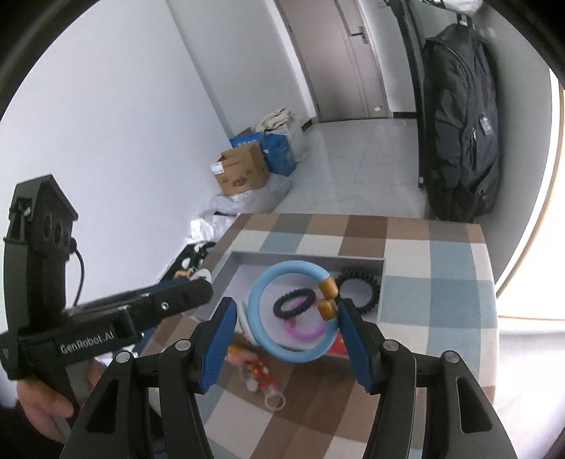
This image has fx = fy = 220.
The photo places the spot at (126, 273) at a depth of 80.3 cm.
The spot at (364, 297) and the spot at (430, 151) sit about 38.7 cm from each other.
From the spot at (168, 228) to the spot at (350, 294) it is 102.7 cm.
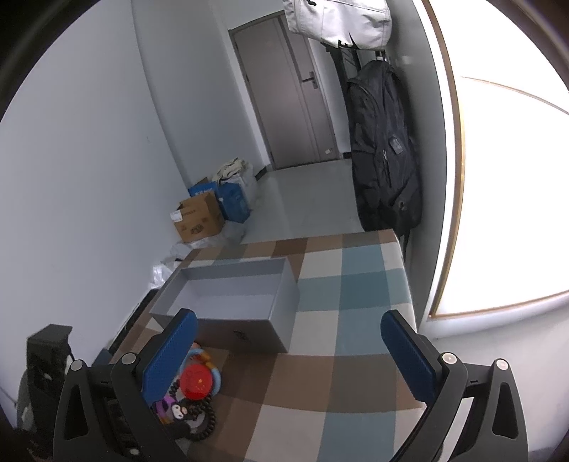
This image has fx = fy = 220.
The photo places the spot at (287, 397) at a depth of 17.5 cm.
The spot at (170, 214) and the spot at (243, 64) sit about 203.0 cm from each other.
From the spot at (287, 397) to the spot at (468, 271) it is 43.6 cm.
